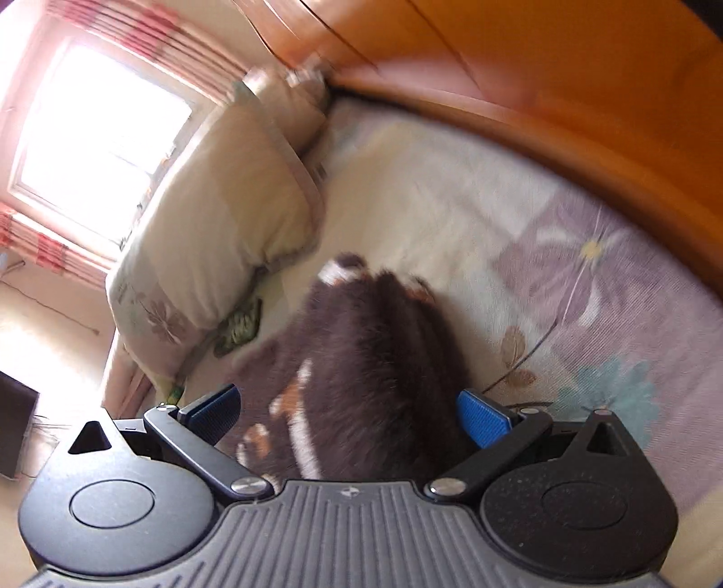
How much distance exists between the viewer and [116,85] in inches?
63.54

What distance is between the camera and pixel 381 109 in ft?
1.718

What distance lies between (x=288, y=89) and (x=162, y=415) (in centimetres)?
78.1

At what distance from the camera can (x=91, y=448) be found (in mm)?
63

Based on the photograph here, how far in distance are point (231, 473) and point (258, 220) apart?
483 millimetres

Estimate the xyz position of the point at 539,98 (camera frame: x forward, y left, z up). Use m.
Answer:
(0.153, -0.117, 0.130)

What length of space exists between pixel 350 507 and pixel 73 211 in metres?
3.239

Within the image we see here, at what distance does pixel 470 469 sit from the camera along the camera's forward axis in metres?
0.062

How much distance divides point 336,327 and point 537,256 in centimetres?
14.7

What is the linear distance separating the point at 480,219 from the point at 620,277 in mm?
134

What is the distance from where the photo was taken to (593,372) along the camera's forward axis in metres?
0.148

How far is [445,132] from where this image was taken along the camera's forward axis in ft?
1.162

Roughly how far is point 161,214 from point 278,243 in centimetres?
27.0

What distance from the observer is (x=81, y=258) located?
7.008ft

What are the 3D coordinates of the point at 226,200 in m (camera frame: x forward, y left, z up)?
(0.497, 0.198, 0.175)

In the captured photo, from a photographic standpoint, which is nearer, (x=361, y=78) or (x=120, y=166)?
(x=361, y=78)

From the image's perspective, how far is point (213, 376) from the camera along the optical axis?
0.596 m

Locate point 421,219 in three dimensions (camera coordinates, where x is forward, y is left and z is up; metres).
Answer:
(0.321, -0.071, 0.089)

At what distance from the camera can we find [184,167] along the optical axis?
54.2cm

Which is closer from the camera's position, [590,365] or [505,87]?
[590,365]

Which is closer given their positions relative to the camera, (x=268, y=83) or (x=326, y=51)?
(x=326, y=51)

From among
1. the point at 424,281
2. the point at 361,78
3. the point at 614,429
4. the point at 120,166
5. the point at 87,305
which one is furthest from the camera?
the point at 87,305

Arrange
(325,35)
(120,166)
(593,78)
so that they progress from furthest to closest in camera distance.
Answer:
1. (120,166)
2. (325,35)
3. (593,78)
